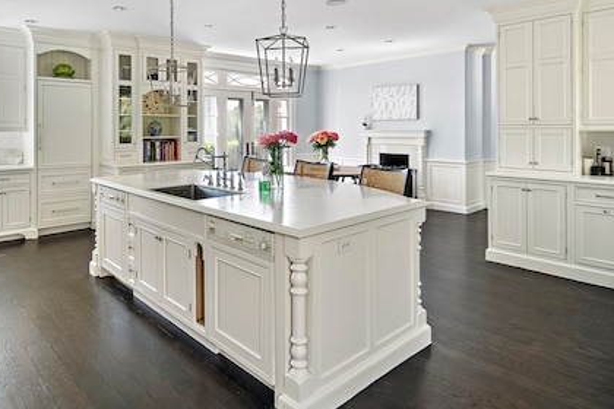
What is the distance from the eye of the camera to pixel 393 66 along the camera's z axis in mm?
8337

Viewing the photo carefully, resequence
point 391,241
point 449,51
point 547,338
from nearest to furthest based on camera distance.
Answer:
point 391,241
point 547,338
point 449,51

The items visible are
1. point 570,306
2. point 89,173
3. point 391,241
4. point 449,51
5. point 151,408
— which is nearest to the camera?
point 151,408

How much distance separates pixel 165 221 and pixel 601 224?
3.67 metres

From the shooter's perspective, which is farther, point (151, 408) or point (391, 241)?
point (391, 241)

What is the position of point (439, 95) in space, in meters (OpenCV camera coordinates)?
(2.14, -1.80, 7.82)

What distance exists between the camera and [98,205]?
4065 millimetres

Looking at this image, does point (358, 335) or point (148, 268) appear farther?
point (148, 268)

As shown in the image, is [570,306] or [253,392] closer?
[253,392]

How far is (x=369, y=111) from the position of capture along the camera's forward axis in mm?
8742

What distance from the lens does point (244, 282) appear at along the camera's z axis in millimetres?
2372

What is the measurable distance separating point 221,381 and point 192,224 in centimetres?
89

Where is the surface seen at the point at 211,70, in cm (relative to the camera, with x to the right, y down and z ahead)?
(-163, -226, 767)

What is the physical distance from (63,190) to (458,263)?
490 cm

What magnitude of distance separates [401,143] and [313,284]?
21.3 feet

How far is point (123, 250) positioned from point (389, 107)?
5958 mm

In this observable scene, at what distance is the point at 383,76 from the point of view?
849cm

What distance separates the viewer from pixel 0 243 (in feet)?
17.6

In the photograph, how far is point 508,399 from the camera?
245 centimetres

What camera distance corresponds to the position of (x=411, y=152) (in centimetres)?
818

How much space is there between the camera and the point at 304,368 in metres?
2.17

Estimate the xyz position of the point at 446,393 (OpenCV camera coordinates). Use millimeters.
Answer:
(695, 953, 2488)

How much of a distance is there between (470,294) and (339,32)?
382cm
